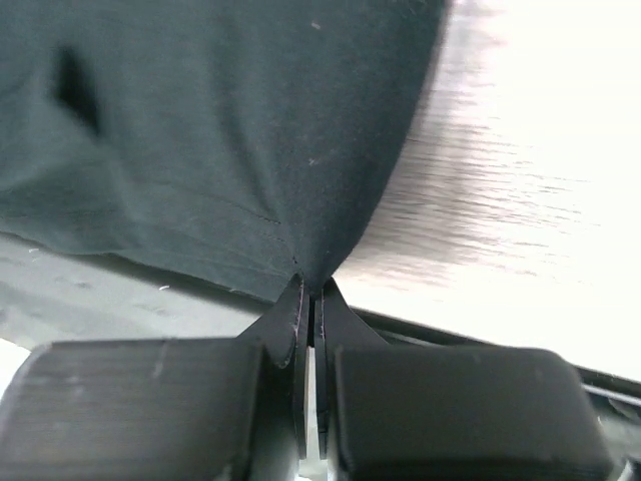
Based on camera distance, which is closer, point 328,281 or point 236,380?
point 236,380

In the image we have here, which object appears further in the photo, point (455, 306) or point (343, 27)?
point (455, 306)

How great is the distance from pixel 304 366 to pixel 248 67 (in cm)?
10.5

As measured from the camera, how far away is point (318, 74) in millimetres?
125

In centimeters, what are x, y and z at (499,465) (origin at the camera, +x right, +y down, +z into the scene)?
(1.3, 1.7, 2.9)

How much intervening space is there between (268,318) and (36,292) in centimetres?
25.1

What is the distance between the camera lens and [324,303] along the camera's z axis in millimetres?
113

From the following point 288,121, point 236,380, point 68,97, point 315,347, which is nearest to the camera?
point 236,380

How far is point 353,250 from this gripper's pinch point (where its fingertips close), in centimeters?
2.1

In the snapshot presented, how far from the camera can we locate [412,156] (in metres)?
0.129

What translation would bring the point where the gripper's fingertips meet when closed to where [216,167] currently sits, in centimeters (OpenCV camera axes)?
(-3.9, -4.7, 0.8)

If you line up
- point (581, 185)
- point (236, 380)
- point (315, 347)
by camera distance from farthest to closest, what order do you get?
point (581, 185), point (315, 347), point (236, 380)

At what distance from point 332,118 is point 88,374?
0.111 meters

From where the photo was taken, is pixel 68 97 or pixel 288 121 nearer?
pixel 288 121

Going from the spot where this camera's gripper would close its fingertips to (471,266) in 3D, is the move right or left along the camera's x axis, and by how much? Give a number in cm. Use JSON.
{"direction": "right", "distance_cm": 5.4}

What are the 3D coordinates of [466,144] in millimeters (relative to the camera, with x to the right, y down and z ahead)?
(44, -29, 120)

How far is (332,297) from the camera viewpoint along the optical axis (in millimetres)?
118

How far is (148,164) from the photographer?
0.172 m

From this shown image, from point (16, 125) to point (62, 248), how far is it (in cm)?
7.0

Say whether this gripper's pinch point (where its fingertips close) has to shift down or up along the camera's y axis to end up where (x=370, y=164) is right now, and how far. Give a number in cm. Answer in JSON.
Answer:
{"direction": "up", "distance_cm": 4.3}

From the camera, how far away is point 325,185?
0.450 feet

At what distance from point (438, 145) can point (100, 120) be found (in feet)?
0.473

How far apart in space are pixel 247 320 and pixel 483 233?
116 millimetres

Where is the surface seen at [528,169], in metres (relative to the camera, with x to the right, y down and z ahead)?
(0.062, -0.021, 0.116)

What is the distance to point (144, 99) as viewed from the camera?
0.158 m

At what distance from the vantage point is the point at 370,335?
0.091 meters

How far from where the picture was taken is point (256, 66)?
0.133m
